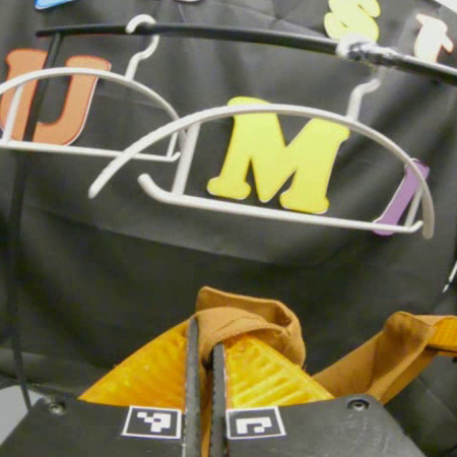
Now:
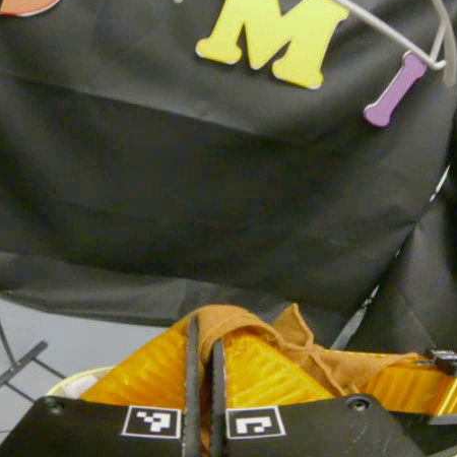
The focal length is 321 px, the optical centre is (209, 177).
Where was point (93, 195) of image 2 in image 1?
[120, 316]
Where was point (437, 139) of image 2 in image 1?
[445, 237]
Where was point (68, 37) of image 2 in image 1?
[89, 174]
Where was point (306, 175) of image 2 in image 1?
[318, 291]
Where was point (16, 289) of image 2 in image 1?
[44, 383]
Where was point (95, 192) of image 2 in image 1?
[122, 314]
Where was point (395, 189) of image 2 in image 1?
[408, 288]
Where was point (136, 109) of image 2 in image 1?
[156, 244]
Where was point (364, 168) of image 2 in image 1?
[375, 274]
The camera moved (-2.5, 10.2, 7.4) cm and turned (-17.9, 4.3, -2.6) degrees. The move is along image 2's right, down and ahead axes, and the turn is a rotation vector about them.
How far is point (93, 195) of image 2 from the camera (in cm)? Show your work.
Match in image 1: (120, 316)
Lens distortion: too large to triangulate
Depth by eye ≈ 71.8 cm
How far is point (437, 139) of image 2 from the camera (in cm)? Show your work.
Match in image 1: (445, 237)
Lens distortion: too large to triangulate
Depth by eye ≈ 76.2 cm
